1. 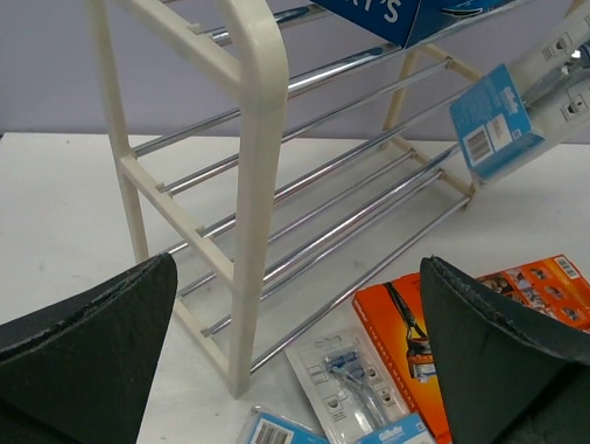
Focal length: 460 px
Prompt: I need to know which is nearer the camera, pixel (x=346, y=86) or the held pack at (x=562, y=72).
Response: Pretty sure it's the held pack at (x=562, y=72).

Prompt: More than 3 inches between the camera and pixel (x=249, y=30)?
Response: yes

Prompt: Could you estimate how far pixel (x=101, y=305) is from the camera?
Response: Depth: 4.0 inches.

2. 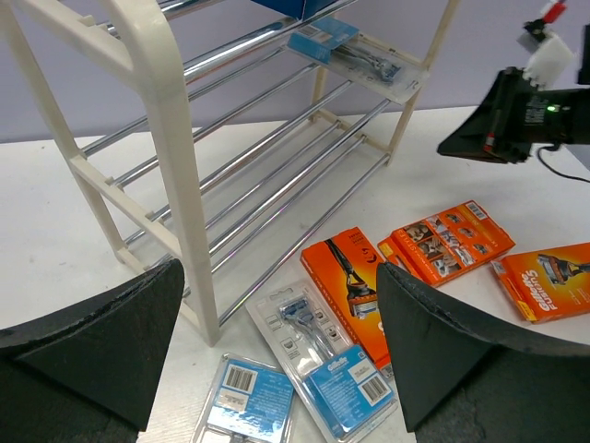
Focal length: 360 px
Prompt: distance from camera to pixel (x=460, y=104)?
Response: The camera is 32.0 inches from pixel (x=460, y=104).

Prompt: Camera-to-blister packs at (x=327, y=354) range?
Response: About 17.3 inches.

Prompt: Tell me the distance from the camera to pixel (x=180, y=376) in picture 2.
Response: Looks like 16.4 inches.

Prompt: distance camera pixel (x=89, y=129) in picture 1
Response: 27.4 inches from the camera.

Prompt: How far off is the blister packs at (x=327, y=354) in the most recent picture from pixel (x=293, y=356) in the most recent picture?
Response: Best guess: 1.7 inches.

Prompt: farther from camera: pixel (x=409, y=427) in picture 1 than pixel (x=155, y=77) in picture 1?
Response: no

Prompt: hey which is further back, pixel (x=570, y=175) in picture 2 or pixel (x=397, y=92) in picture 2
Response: Pixel (x=570, y=175) in picture 2, it's more distant.

